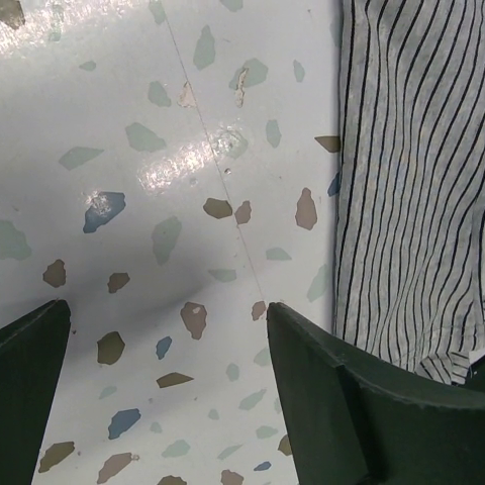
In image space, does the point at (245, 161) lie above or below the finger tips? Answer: Above
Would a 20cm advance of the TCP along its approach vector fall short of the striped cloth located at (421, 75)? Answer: No
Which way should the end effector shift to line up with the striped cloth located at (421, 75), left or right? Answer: Right
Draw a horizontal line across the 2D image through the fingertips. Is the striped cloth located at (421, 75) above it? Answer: Yes
